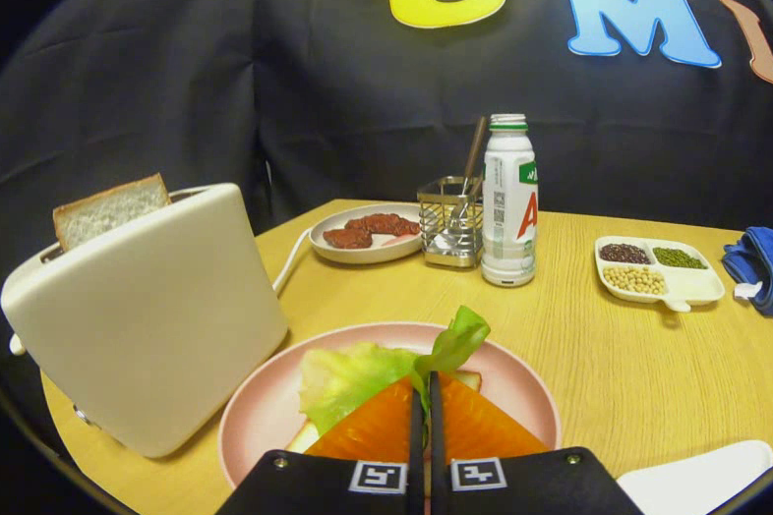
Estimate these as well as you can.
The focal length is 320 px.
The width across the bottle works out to 2.1 inches.
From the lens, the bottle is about 13.2 inches away.
